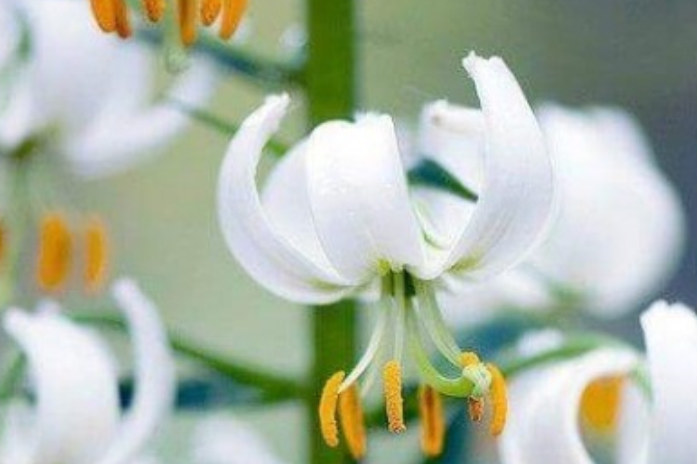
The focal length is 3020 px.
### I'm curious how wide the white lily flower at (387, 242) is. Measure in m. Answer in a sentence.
The real-world width of the white lily flower at (387, 242) is close to 0.039 metres.

